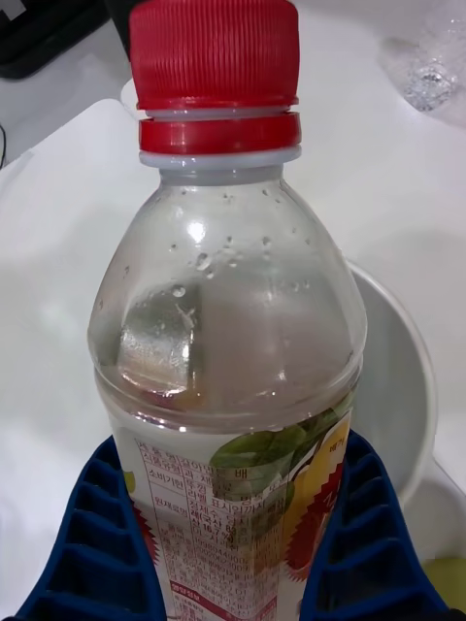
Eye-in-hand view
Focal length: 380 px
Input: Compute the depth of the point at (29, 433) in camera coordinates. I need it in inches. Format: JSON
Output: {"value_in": 19.9}
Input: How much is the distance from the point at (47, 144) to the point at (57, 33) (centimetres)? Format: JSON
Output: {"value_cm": 162.7}
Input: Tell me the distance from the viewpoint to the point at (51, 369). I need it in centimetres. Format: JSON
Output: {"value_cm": 52.8}
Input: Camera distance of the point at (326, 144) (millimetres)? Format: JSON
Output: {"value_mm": 563}
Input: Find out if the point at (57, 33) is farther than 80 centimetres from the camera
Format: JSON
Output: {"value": true}
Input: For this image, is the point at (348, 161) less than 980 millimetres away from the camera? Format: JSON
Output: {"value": true}
